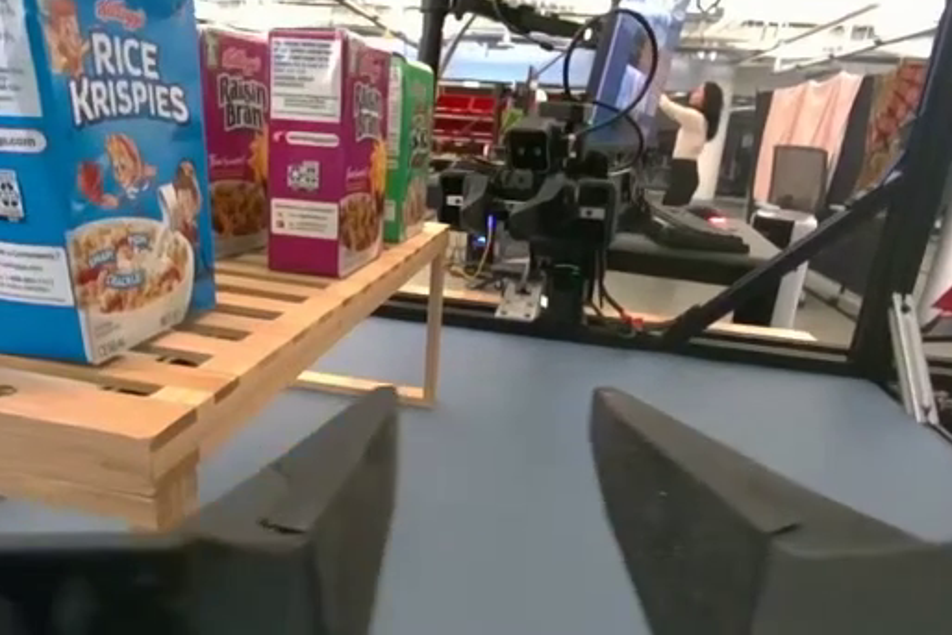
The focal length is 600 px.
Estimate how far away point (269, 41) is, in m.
0.286
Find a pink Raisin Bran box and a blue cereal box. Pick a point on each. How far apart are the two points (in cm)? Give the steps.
Pink Raisin Bran box: pixel (328, 71), depth ≈ 28.3 cm
Blue cereal box: pixel (60, 45), depth ≈ 16.2 cm
Difference in the image plane ≈ 6.5 cm
Depth difference = 28.3 - 16.2 = 12.1 cm
Distance = √(difference in the image plane² + depth difference²) = √(6.5² + 12.1²) = 13.7 cm
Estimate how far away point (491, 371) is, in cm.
65.0
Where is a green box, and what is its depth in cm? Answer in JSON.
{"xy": [410, 78], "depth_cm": 39.7}
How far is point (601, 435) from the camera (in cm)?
10.1
